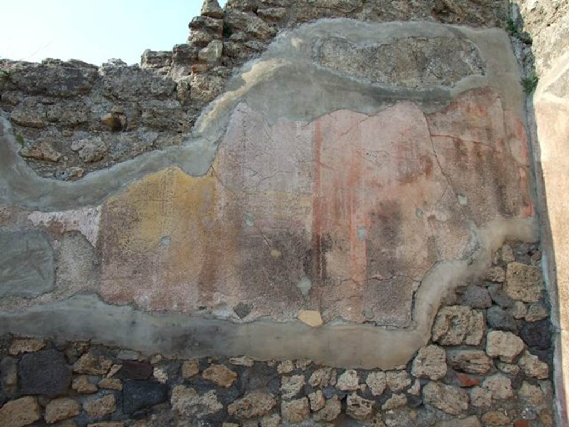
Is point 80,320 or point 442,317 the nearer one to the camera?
point 80,320

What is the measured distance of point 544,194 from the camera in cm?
259

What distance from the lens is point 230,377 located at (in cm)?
203

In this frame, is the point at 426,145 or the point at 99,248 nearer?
the point at 99,248

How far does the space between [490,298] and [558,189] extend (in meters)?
0.67

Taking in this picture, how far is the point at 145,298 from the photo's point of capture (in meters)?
2.03

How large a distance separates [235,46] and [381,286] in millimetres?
1383

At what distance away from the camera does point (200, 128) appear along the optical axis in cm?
231

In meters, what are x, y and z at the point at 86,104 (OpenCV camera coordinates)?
(-0.90, -0.50, 2.27)

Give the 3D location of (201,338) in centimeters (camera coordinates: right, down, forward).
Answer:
(-34, 51, 204)

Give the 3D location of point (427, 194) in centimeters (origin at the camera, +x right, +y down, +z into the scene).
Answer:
(72, -9, 249)

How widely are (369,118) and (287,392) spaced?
4.54 ft

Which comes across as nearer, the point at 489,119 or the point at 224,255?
the point at 224,255

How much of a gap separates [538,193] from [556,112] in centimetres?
43

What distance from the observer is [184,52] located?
246cm

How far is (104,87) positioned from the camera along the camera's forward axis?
231 centimetres

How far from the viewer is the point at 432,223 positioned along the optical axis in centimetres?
245

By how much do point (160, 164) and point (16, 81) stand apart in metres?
0.75

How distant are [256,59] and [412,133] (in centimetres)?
88

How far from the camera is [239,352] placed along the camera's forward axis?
2055mm

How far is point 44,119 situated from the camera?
7.24 feet
